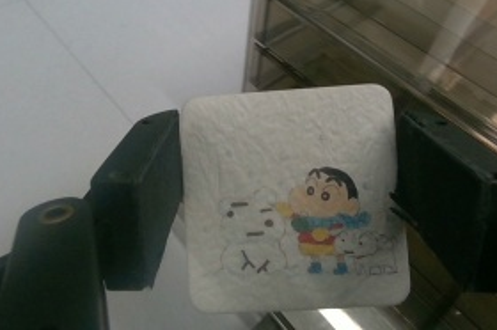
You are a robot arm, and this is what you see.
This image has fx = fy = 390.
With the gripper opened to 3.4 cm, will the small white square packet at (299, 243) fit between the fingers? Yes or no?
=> No.
